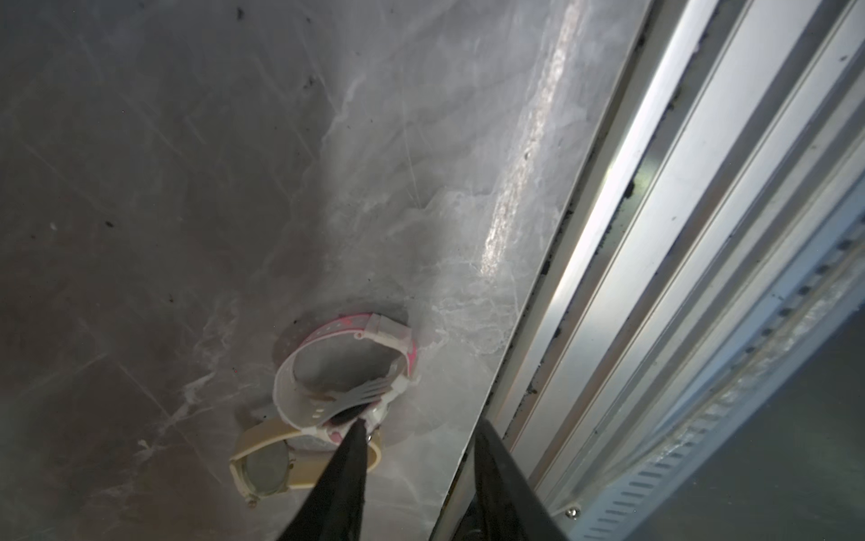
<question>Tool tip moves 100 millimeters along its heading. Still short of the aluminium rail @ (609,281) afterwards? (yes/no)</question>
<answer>No.</answer>
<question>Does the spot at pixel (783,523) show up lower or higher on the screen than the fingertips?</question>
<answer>Lower.</answer>
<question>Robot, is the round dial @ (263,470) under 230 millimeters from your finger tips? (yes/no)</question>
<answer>Yes.</answer>
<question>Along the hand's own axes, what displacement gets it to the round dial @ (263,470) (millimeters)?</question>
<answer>Left: 87 millimeters, down: 80 millimeters, forward: 38 millimeters.</answer>
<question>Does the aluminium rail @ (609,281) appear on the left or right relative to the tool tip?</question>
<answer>Right.</answer>
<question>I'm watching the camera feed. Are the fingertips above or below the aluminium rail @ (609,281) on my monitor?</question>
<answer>Below.</answer>
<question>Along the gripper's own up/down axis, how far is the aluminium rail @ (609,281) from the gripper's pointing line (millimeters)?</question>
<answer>Up: 21 millimeters.</answer>
